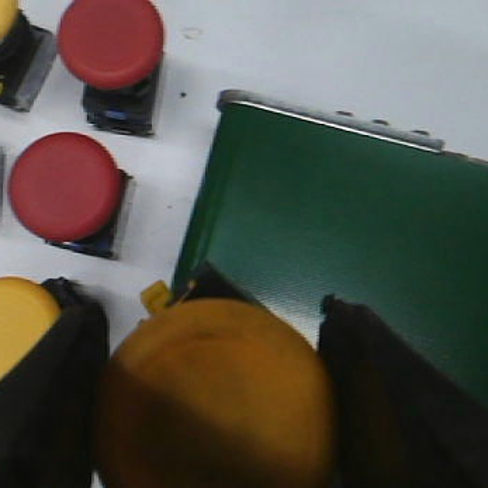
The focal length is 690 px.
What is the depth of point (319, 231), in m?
0.24
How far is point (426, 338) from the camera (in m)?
0.24
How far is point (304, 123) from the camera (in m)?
0.25
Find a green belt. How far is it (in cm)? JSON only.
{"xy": [436, 267], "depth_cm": 24.0}
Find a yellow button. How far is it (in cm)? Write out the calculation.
Pixel: (214, 429)
Edges: (96, 428), (334, 428)
Size in the image = 334 - 96 = 238 px
True size: about 3.4 cm
Depth = focal length * true size / size in the image = 690 * 3.4 / 238 = 9.9 cm
